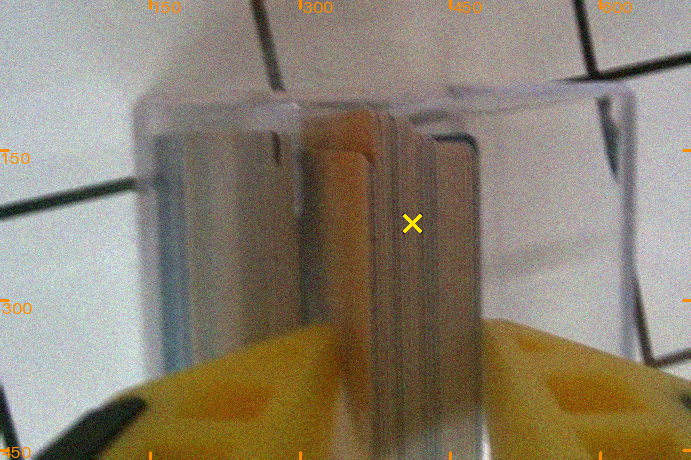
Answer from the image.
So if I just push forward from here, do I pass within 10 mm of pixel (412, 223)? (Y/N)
N.
